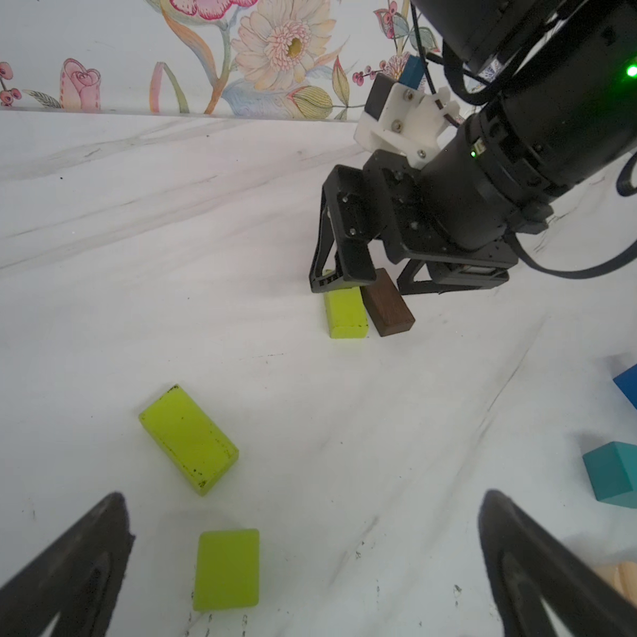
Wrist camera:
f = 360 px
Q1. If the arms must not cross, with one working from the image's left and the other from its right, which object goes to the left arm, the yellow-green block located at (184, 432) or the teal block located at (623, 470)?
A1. The yellow-green block.

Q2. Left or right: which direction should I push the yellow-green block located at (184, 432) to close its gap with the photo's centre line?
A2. Right.

